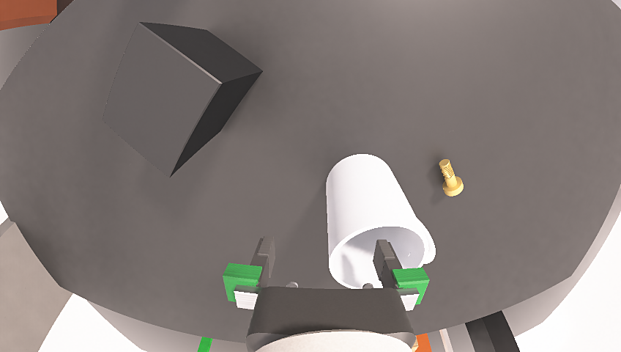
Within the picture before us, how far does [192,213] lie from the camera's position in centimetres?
26.9

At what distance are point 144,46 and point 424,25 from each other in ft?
0.69

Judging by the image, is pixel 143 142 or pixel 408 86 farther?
pixel 408 86

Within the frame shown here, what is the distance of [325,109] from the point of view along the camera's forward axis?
0.21m

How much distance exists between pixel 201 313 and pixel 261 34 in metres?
0.49

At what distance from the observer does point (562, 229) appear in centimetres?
27.6

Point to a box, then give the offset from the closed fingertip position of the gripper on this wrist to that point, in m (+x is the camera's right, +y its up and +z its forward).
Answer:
[176,92], offset (-0.081, 0.093, -0.040)

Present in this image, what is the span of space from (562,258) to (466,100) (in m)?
0.55

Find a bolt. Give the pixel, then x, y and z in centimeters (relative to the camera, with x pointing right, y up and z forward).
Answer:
[451, 182], at (14.5, -0.6, 21.7)

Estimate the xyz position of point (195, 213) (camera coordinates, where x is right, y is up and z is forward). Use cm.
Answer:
(-14.2, -4.6, 26.9)

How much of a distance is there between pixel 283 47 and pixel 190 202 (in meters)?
0.20

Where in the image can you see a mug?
(367, 207)

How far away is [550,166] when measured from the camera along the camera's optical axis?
0.22 meters

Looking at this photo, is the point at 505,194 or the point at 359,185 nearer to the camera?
the point at 359,185

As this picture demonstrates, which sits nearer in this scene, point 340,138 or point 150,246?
point 340,138

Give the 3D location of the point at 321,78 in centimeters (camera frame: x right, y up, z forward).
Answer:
(0.9, 8.3, 19.4)

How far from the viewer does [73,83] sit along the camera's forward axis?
18.5cm

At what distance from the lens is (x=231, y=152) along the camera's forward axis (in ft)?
0.75

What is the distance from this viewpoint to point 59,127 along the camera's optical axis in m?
0.21

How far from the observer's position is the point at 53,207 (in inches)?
11.62
